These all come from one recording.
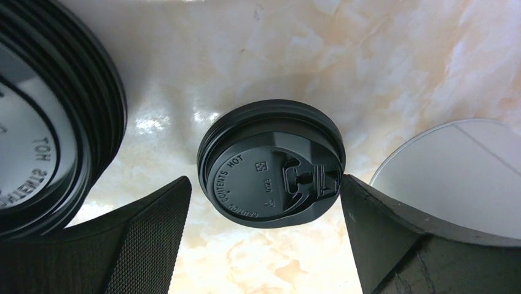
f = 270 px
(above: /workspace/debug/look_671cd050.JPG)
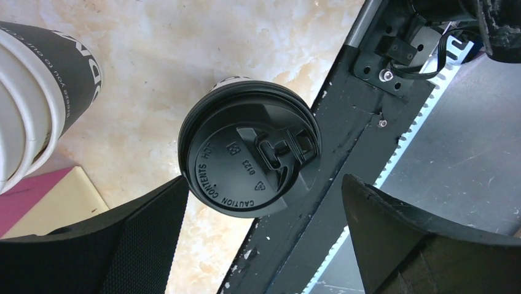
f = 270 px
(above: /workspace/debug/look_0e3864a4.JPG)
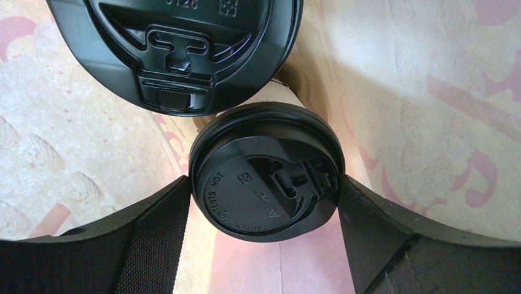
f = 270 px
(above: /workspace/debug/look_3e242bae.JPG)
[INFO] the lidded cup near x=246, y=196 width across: 78 millimetres
